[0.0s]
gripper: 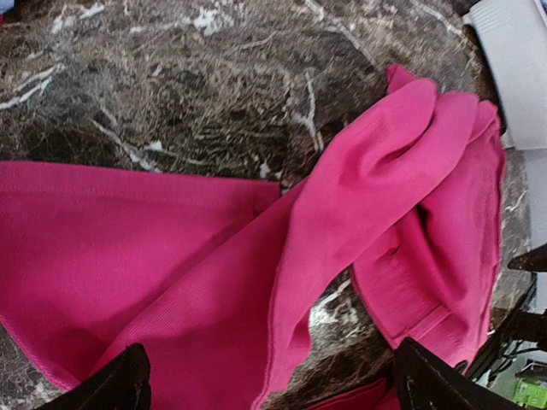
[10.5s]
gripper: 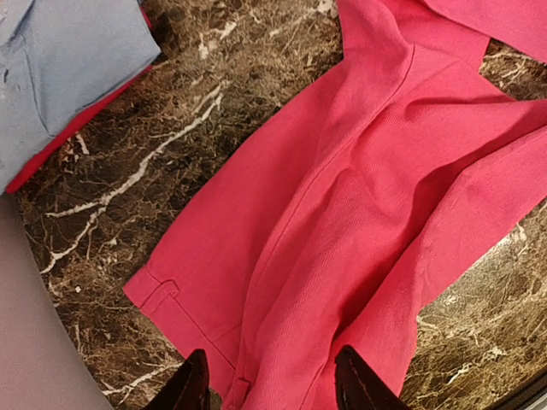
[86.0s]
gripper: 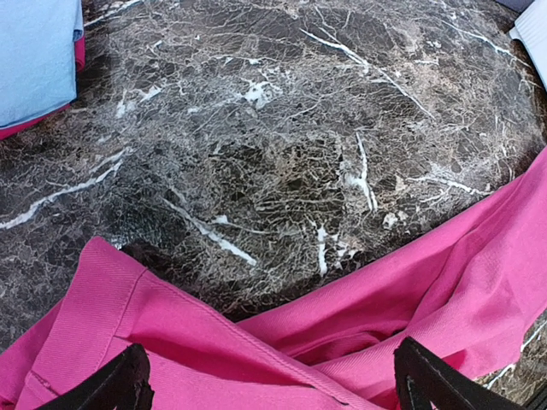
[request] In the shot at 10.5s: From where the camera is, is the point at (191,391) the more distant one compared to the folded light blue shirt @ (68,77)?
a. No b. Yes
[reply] a. No
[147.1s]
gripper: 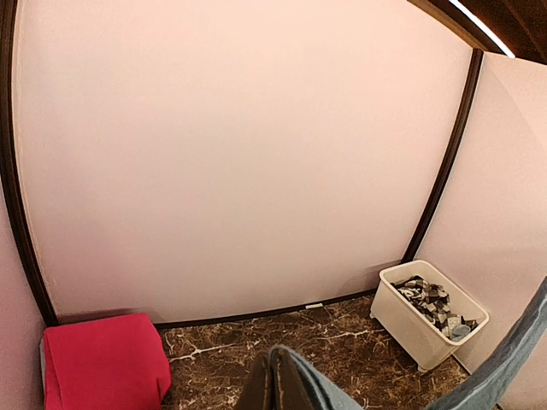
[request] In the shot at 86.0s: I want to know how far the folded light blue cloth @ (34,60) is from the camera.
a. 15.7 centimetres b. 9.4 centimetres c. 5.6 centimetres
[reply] a. 15.7 centimetres
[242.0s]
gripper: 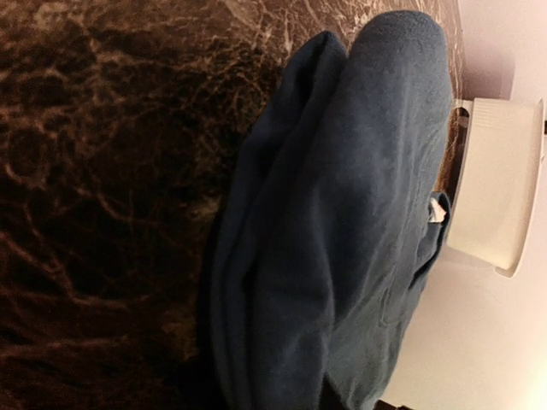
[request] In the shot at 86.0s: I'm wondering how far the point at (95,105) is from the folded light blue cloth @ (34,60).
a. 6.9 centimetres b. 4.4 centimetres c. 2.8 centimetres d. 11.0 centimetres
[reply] a. 6.9 centimetres
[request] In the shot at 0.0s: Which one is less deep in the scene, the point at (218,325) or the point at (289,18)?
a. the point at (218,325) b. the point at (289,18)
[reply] a. the point at (218,325)
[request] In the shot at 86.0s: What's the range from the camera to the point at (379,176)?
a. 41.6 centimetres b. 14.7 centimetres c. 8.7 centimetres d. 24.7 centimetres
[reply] d. 24.7 centimetres
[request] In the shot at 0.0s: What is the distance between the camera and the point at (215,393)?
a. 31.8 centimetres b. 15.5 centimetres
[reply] b. 15.5 centimetres
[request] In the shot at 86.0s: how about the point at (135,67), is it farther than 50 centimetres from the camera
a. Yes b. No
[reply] b. No
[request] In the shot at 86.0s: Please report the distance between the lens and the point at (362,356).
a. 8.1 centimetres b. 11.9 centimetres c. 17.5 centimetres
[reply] c. 17.5 centimetres
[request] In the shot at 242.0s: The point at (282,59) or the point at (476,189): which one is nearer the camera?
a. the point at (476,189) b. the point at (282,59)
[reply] b. the point at (282,59)
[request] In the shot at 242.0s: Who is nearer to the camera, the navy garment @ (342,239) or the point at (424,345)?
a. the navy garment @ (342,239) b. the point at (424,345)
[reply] a. the navy garment @ (342,239)
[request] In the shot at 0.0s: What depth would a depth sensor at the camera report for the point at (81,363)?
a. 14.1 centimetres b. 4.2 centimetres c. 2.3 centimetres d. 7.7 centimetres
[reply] a. 14.1 centimetres
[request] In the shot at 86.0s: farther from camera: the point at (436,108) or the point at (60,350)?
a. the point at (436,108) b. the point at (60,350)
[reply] a. the point at (436,108)
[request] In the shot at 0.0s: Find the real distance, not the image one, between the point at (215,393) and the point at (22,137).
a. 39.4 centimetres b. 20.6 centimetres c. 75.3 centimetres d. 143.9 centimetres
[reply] b. 20.6 centimetres
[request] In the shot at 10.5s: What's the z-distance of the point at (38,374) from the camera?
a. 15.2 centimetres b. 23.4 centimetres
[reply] b. 23.4 centimetres
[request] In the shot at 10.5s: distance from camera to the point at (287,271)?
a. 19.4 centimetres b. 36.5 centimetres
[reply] a. 19.4 centimetres
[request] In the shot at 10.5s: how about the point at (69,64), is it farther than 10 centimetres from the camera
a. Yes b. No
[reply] a. Yes
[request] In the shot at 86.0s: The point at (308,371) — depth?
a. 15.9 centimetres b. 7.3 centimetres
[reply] a. 15.9 centimetres
